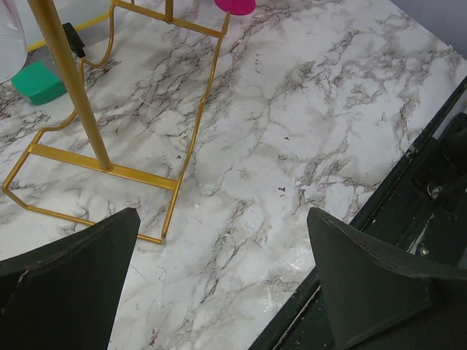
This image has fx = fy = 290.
1. Based on this wrist cam shot, is the green eraser left of where the TCP is now?
yes
2. What's the remaining forward stroke to the green eraser, in millimeters? Write numbers in words.
two hundred twenty-four millimetres
